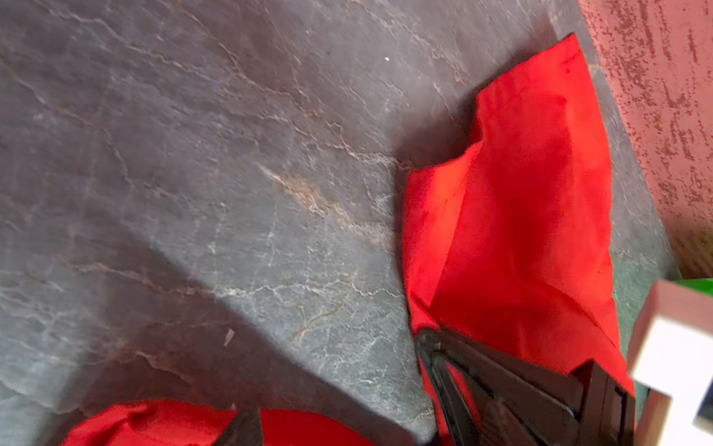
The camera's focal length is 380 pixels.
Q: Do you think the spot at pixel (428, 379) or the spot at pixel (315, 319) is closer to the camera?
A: spot at pixel (315, 319)
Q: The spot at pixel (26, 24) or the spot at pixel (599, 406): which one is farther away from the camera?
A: spot at pixel (599, 406)
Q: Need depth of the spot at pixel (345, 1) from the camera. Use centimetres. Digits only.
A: 18.5
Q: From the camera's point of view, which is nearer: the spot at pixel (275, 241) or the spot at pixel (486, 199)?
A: spot at pixel (275, 241)
